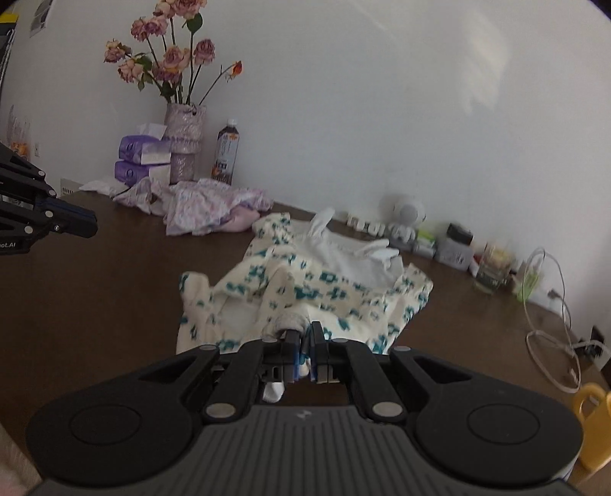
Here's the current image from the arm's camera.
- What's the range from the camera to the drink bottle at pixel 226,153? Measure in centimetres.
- roughly 73.8 centimetres
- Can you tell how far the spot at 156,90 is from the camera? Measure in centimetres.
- roughly 77.8 centimetres
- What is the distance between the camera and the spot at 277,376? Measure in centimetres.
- roughly 9.3 centimetres
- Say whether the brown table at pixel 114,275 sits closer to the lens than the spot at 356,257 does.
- yes
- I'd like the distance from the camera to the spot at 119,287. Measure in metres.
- roughly 0.314 metres
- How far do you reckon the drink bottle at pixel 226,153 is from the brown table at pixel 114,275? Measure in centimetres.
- roughly 51.3 centimetres
